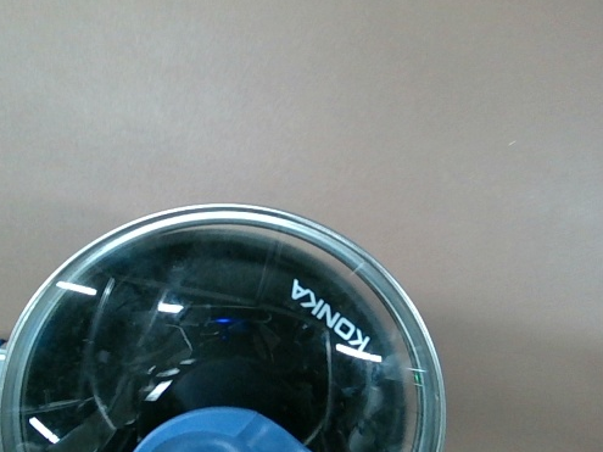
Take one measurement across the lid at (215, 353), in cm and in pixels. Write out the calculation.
Actual span ≈ 16.5 cm
Edges: (7, 351), (436, 357)
Span in pixels = √((436 − 7)² + (357 − 351)²) = 429 px
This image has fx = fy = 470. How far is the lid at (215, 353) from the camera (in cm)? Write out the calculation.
Distance = focal length × actual span ÷ span in pixels = 470 × 16.5 ÷ 429 = 18.1 cm
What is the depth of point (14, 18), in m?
0.254
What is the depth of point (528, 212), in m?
0.291
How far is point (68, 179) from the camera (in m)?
0.269
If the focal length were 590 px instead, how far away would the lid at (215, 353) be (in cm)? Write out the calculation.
Distance = focal length × actual span ÷ span in pixels = 590 × 16.5 ÷ 429 = 22.7 cm
